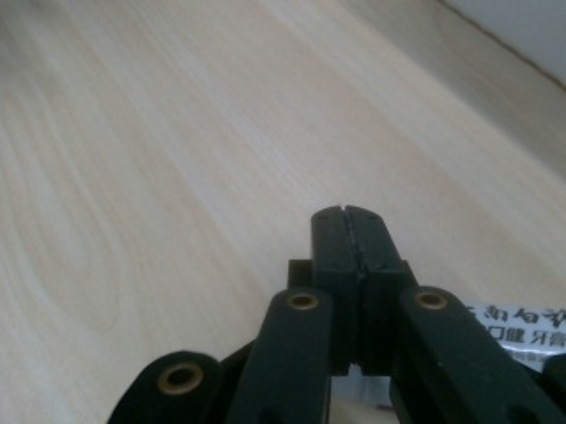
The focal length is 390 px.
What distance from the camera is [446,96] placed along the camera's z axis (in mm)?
160

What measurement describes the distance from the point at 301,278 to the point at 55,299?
100 millimetres

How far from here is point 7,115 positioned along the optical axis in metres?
0.177

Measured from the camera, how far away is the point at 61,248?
146mm

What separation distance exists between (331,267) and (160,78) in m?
0.140

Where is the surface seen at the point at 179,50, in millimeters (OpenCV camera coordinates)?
(-49, -77, 186)

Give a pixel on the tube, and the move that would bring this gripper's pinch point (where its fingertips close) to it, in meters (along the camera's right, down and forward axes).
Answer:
[554, 329], offset (0.041, 0.018, -0.035)

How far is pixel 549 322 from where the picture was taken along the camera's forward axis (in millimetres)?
77

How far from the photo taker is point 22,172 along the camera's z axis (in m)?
0.163

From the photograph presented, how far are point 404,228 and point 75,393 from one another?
0.395 feet

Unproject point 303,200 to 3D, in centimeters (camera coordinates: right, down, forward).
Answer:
(0.8, -0.4, 14.5)

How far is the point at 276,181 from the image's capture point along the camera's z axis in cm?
15.0

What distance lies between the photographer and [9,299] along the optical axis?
0.140m

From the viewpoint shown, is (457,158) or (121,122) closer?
(457,158)

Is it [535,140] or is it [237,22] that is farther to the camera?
[237,22]

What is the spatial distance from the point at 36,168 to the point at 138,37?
0.261ft

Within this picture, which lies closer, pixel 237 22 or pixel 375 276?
pixel 375 276

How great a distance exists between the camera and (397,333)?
0.072 meters
